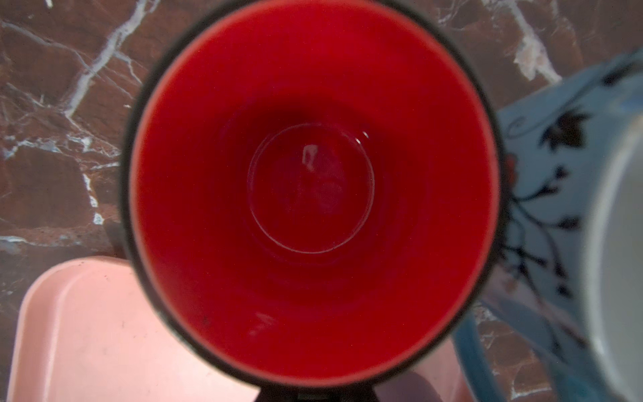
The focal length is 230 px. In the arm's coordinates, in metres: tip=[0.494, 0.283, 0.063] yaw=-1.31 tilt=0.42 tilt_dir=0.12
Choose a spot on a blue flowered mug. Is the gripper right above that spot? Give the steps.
Blue flowered mug: at (557, 174)
Where the gripper would land: (305, 285)
Gap right in the image ≈ 0.047 m
Gap up in the image ≈ 0.058 m
Image right, in the arm's axes = (cos(yaw), sin(yaw)) = (cos(-1.31), sin(-1.31)) = (0.258, -0.966)
Image up, in the arm's axes = (-sin(yaw), cos(yaw)) = (0.966, 0.258)
Move = gap right * image right + gap up * image up = 0.047 * (0.258, -0.966) + 0.058 * (0.966, 0.258) = (0.068, -0.030) m
New position = tip + move = (0.494, 0.283) + (0.068, -0.030) = (0.562, 0.253) m
Length of the move = sqrt(0.068^2 + (-0.030)^2) = 0.074 m
Lined up (within 0.02 m)? 0.074 >= 0.02, so no
